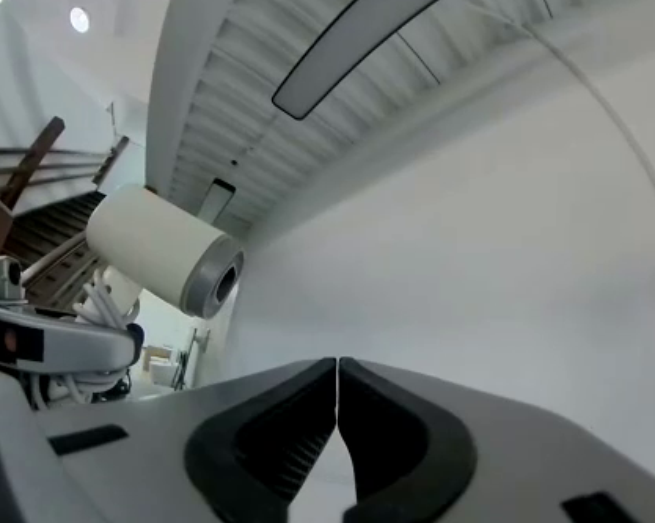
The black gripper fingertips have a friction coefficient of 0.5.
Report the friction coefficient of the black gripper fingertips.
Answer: 0.5
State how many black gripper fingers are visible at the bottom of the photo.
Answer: Two fingers
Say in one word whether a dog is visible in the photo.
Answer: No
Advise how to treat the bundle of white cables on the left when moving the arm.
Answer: Move slowly and keep the cables from snagging or being pulled tight.
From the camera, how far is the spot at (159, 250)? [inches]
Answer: 5.7 inches.
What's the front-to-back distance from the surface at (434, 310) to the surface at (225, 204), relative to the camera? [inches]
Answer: The surface at (225, 204) sits 50.4 inches further back.
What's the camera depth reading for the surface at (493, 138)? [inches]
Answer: The surface at (493, 138) sits about 25.8 inches away.
